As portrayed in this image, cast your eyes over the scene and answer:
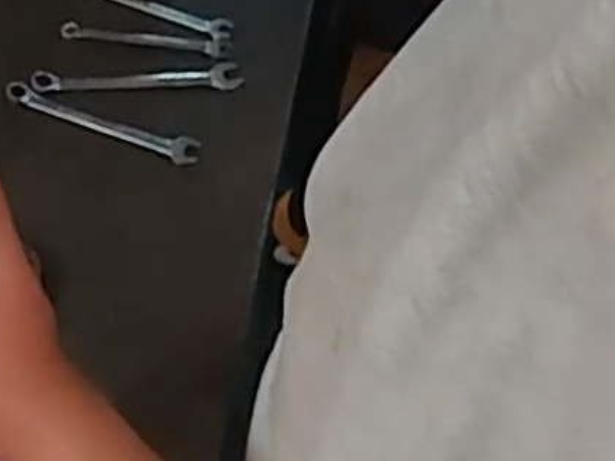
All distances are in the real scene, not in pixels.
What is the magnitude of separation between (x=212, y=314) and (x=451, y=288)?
0.529 metres

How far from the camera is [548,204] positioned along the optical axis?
250mm

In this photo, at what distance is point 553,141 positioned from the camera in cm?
23.9

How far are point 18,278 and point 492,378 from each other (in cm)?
23.1

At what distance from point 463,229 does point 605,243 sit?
0.180 feet

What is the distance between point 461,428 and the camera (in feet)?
0.891

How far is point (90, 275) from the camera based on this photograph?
0.789 m

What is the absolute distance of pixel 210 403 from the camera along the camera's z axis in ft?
2.469

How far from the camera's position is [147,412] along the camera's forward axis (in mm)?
735

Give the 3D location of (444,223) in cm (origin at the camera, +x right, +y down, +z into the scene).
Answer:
(3.5, -0.2, 26.5)

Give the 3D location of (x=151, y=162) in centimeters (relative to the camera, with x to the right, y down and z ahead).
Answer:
(-13.8, -6.0, 85.2)

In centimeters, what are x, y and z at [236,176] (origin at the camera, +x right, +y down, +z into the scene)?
(-6.5, -4.7, 85.9)

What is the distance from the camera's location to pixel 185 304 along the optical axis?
2.593 feet

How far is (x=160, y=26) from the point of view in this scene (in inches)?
36.95

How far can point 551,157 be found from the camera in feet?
0.790
